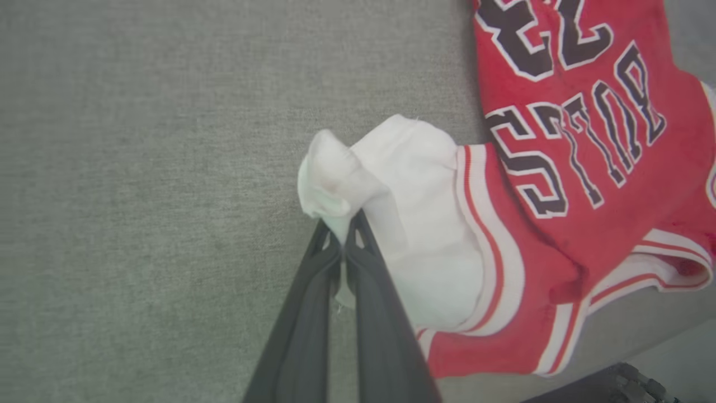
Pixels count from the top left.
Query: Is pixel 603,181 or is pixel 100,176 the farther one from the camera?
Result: Pixel 603,181.
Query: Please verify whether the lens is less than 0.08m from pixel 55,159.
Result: Nope.
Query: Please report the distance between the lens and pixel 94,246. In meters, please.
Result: Approx. 0.122m.
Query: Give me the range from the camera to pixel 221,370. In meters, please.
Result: Approx. 0.125m.
